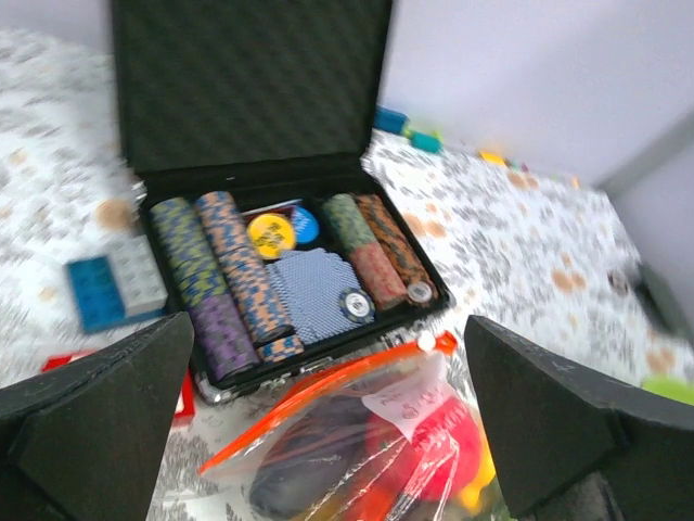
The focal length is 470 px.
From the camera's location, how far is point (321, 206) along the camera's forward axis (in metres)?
0.541

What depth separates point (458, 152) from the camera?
0.783 meters

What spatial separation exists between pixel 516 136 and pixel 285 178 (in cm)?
47.6

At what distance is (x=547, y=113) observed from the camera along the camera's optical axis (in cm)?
77.7

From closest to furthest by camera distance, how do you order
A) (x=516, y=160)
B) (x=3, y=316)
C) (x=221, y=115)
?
(x=3, y=316) < (x=221, y=115) < (x=516, y=160)

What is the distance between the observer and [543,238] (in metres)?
0.756

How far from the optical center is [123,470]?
10.0 cm

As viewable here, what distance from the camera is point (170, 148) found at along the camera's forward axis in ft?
1.457

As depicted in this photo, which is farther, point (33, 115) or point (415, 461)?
point (33, 115)

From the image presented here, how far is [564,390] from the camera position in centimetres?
8.8

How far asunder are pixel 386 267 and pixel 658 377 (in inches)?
19.08

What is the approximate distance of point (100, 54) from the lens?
556 millimetres

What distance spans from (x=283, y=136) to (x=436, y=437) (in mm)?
353

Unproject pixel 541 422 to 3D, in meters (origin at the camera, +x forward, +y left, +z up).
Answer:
(0.096, -0.040, -0.033)

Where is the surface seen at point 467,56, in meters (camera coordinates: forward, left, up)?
(0.664, -0.170, 0.287)

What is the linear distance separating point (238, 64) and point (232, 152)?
0.288ft
